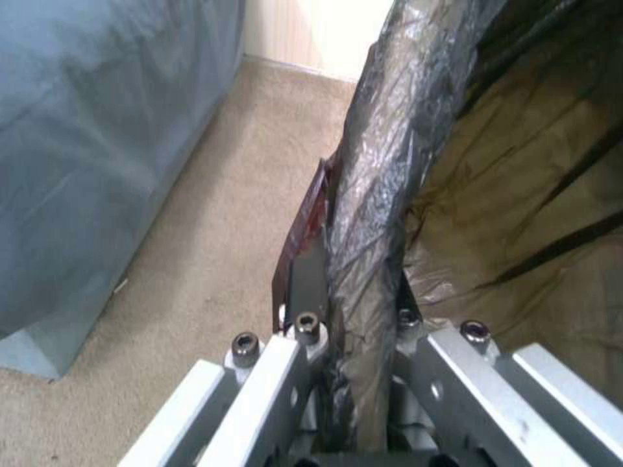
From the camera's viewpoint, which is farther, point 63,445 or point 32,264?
point 63,445

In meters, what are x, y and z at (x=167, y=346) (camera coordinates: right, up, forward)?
(-0.198, -0.112, 0.435)

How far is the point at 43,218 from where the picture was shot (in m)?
0.20

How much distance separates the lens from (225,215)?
0.57 meters

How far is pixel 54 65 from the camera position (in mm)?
211

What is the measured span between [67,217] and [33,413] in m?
0.27

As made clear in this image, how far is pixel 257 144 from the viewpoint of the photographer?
0.68 metres

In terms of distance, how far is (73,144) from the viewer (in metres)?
0.22

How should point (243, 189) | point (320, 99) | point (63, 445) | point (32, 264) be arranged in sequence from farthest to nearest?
point (320, 99) → point (243, 189) → point (63, 445) → point (32, 264)

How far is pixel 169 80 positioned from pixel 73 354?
0.958ft

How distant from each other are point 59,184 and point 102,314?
0.29 m

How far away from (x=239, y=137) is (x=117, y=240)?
43.2 cm

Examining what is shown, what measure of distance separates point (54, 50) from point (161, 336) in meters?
0.30

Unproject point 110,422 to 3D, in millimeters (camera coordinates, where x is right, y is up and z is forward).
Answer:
(-239, -166, 375)

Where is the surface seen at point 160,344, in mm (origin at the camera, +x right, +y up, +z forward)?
(-207, -111, 434)

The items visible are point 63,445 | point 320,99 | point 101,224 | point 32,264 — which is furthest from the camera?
point 320,99

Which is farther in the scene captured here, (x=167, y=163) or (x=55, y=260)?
(x=167, y=163)

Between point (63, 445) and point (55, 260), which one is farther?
point (63, 445)

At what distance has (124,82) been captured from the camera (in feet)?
0.89

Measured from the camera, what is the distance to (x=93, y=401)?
384 millimetres

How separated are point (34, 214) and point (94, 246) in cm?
5.5

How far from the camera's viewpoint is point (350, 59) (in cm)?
85.1

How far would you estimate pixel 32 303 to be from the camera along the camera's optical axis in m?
0.21
